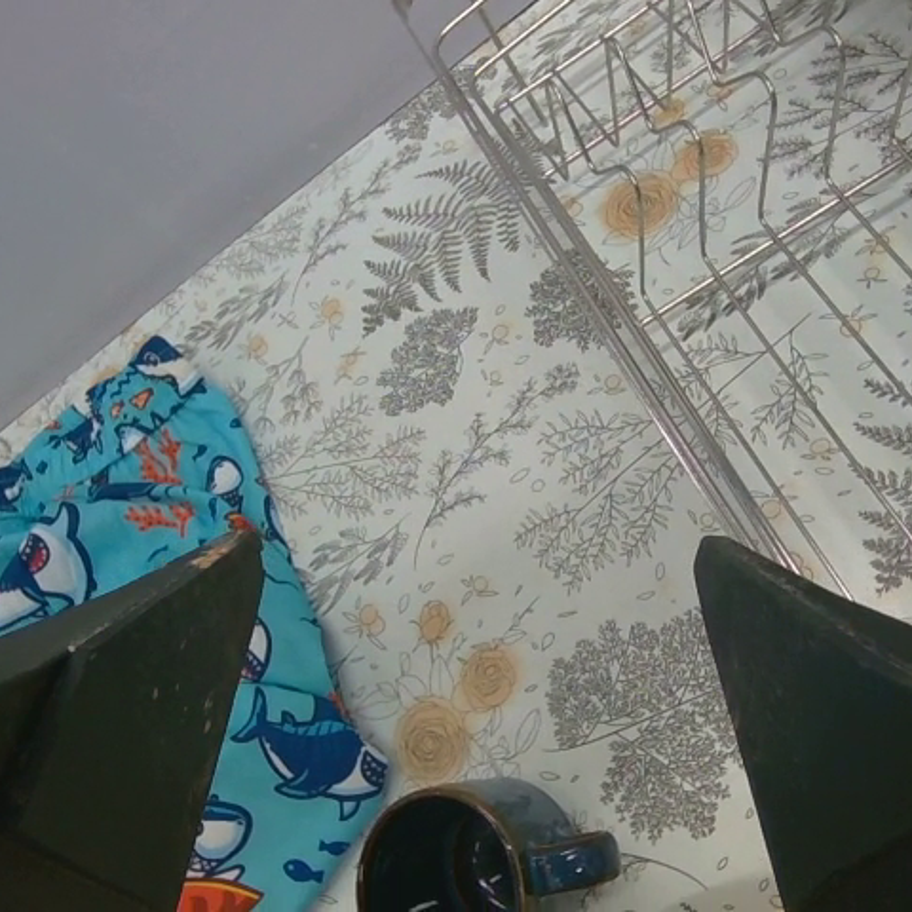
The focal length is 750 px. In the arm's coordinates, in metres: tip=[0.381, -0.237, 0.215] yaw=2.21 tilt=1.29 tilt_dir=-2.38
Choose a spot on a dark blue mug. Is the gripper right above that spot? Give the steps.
Dark blue mug: at (451, 863)
Going straight down, the gripper lands at: (658, 666)
Offset right in the picture ~ -0.078 m
Offset up in the picture ~ -0.074 m
Picture right, in the arm's axes = (cos(yaw), sin(yaw)) = (cos(2.21), sin(2.21)) = (-0.597, 0.803)
Picture up, in the arm's axes = (-sin(yaw), cos(yaw)) = (-0.803, -0.597)
Move = offset right * picture right + offset up * picture up = -0.078 * (-0.597, 0.803) + (-0.074) * (-0.803, -0.597) = (0.106, -0.018) m
Target = tip + move = (0.381, -0.237) + (0.106, -0.018) = (0.487, -0.255) m
Length of the move = sqrt(0.106**2 + (-0.018)**2) = 0.108 m
Lined up (within 0.02 m)? 0.108 >= 0.02, so no
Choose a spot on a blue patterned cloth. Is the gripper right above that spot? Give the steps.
Blue patterned cloth: at (143, 474)
Going straight down, the gripper lands at: (658, 666)
Offset right in the picture ~ -0.303 m
Offset up in the picture ~ 0.128 m
Picture right, in the arm's axes = (cos(yaw), sin(yaw)) = (cos(2.21), sin(2.21)) = (-0.597, 0.803)
Picture up, in the arm's axes = (-sin(yaw), cos(yaw)) = (-0.803, -0.597)
Move = offset right * picture right + offset up * picture up = -0.303 * (-0.597, 0.803) + 0.128 * (-0.803, -0.597) = (0.078, -0.320) m
Target = tip + move = (0.381, -0.237) + (0.078, -0.320) = (0.459, -0.557) m
Length of the move = sqrt(0.078**2 + (-0.320)**2) = 0.329 m
Lined up (within 0.02 m)? 0.329 >= 0.02, so no
